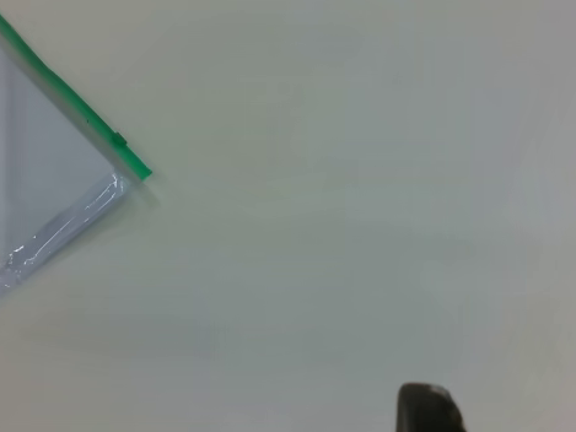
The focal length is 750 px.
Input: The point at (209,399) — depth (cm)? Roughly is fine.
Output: Roughly 49cm.
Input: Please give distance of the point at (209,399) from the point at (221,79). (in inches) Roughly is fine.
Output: My estimate is 11in.
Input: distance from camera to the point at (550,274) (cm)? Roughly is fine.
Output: The point at (550,274) sits about 55cm away.
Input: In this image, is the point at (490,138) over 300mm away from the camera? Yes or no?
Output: Yes.
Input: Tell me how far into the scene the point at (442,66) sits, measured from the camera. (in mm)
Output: Its depth is about 652mm.
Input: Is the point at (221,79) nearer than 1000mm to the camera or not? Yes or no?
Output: Yes.
